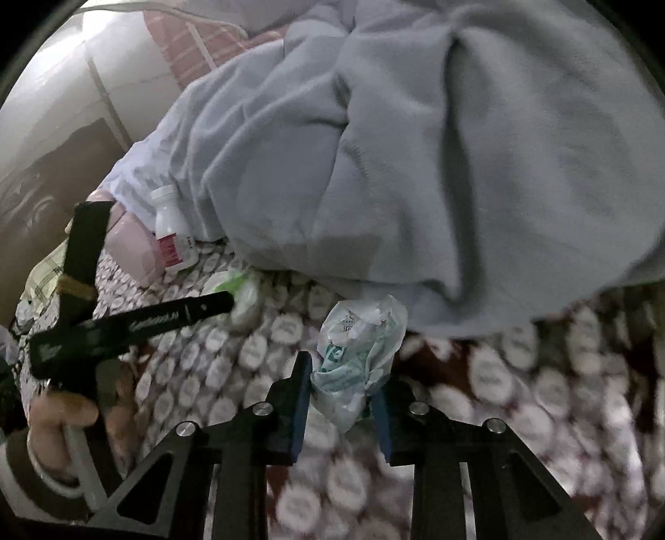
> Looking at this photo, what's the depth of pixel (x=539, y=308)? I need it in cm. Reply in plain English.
About 8.6 cm.
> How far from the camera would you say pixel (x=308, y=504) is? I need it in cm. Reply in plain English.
Depth: 9.7 cm.
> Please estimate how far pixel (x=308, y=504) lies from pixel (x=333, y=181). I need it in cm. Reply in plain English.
About 17.4 cm, straight-line.
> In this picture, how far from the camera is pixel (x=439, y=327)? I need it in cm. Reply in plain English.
13.0 cm.
